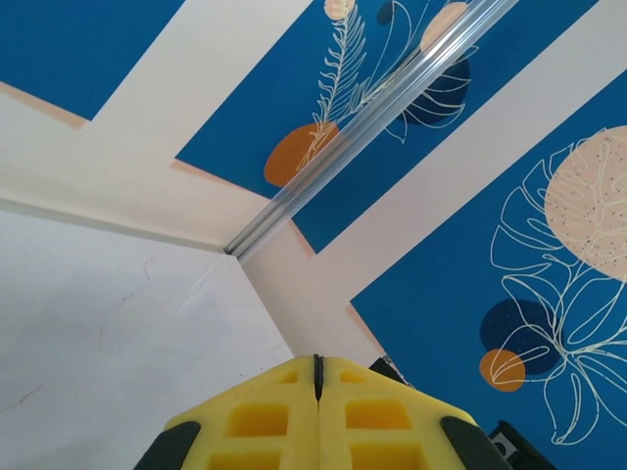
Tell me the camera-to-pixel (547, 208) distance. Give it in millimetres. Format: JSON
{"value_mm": 579}
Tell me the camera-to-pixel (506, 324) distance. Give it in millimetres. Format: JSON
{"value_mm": 577}
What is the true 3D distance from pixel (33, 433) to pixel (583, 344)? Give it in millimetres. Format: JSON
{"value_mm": 636}
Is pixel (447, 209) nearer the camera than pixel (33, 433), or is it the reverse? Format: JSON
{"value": "pixel (33, 433)"}
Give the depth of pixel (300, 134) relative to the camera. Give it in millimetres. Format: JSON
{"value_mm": 665}
